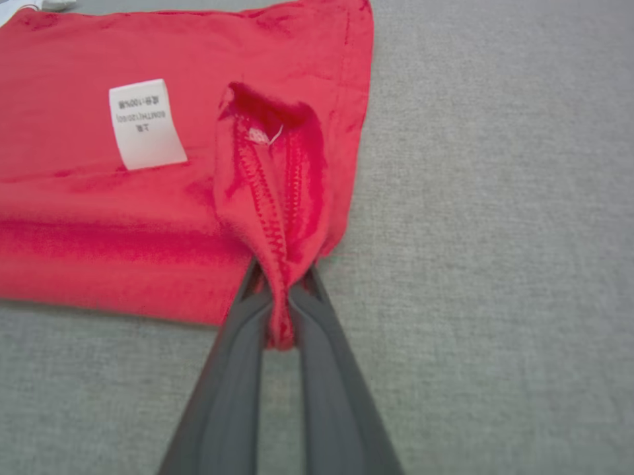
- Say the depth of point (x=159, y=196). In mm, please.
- ~138 mm
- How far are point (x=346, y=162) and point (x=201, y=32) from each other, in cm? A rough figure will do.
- ~16 cm
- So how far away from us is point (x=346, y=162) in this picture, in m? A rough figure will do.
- ~0.15 m
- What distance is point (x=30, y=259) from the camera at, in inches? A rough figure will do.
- ~5 in
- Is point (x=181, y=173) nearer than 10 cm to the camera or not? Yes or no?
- no
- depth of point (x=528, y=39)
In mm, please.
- ~217 mm
